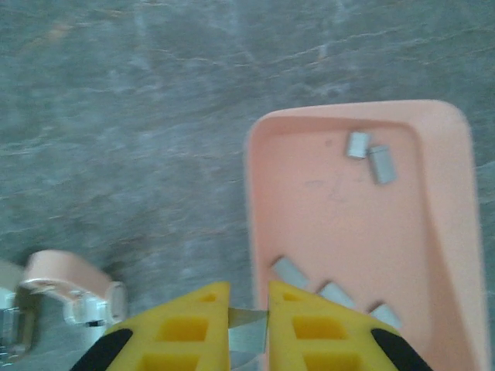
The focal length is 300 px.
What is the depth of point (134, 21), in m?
0.221
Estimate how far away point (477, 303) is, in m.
0.174
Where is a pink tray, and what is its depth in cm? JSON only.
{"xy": [397, 243], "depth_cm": 21.5}
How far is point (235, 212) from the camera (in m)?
0.219
